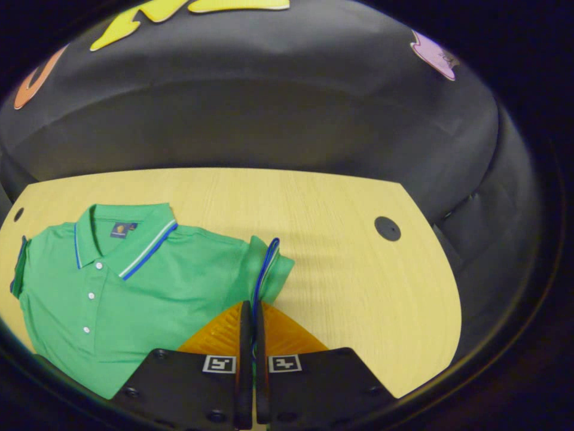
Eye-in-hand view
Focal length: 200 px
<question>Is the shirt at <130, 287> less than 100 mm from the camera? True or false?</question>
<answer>false</answer>
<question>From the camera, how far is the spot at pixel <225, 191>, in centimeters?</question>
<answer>28.5 cm</answer>
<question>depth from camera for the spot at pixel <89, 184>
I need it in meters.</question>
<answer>0.227 m</answer>
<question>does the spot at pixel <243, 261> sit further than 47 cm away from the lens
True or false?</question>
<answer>false</answer>
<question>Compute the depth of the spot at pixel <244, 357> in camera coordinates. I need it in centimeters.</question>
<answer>6.5 cm</answer>
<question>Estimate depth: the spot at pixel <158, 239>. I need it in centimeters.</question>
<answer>19.3 cm</answer>
